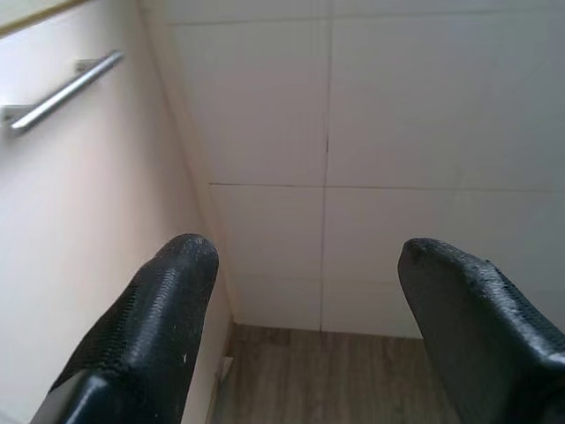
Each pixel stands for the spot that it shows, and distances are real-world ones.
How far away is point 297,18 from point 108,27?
0.209m

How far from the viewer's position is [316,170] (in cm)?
58.4

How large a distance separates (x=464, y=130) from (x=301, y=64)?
24.2cm

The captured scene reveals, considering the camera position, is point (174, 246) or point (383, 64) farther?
point (383, 64)

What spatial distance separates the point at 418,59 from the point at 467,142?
0.147 metres

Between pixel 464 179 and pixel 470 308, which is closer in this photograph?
pixel 470 308

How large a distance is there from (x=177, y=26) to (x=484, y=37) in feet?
1.204

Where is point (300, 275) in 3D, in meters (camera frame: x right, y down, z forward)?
(0.036, 0.142, 0.798)

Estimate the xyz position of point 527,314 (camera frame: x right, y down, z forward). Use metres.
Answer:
(0.042, 0.018, 0.061)

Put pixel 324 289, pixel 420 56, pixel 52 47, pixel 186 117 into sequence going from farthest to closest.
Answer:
pixel 324 289
pixel 186 117
pixel 420 56
pixel 52 47

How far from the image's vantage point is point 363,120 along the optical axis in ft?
1.659

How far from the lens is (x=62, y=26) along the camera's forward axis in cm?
28.5

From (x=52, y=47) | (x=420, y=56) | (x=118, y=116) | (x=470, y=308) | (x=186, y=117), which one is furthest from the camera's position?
(x=186, y=117)

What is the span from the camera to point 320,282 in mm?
805

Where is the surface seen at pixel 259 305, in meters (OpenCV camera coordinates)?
(-0.059, 0.228, 0.873)

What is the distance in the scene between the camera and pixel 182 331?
0.226 ft

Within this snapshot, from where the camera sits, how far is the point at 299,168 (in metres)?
0.586

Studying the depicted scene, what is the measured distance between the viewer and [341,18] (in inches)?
16.38

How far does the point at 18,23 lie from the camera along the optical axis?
24.9 centimetres

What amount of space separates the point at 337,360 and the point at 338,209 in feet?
1.338

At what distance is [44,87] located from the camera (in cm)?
26.9

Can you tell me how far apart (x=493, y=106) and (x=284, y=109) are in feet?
0.908

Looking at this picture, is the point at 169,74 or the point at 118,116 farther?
the point at 169,74
